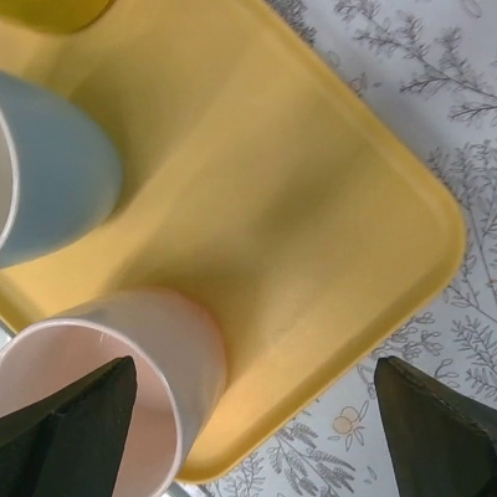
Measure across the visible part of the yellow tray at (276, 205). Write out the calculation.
True span ≈ 22.2 cm
Edges: (6, 320), (297, 39)
Span in pixels = √((297 - 6)² + (320 - 39)²) = 405 px
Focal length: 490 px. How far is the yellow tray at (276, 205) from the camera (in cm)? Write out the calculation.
Depth = focal length × true span / span in pixels = 490 × 22.2 / 405 = 26.9 cm
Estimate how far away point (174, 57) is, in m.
0.241
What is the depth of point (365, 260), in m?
0.246
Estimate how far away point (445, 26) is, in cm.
21.8
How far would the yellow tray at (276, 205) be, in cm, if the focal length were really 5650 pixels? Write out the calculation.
Depth = focal length × true span / span in pixels = 5650 × 22.2 / 405 = 309.7 cm
